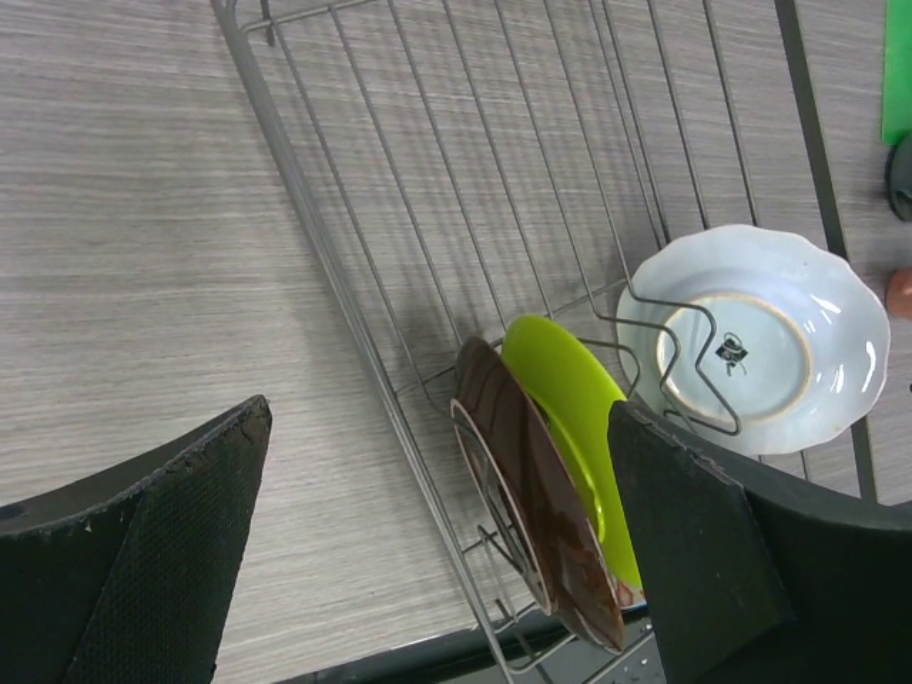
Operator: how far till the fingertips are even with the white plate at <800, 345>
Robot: roughly 4.1 in
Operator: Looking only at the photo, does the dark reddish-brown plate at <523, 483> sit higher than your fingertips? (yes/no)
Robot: no
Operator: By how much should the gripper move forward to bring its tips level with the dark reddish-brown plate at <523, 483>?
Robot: roughly 0.7 in
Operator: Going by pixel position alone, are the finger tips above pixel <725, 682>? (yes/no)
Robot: yes
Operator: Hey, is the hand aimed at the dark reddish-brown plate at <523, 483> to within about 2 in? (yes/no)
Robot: no
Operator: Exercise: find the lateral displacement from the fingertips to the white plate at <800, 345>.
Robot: 7.3 in right
